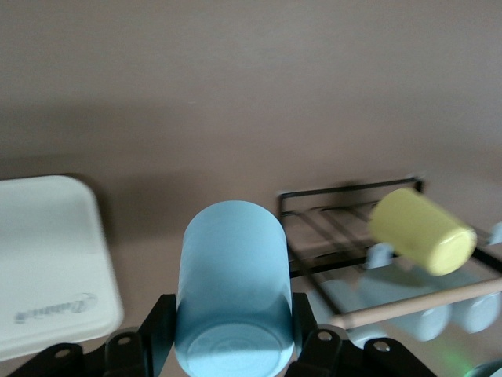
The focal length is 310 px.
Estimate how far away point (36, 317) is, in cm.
37.0
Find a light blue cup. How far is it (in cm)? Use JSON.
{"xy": [234, 326], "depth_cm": 13.6}
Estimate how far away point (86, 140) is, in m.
0.33
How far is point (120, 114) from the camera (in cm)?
32.6
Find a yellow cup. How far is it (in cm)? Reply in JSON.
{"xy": [424, 233], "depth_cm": 30.1}
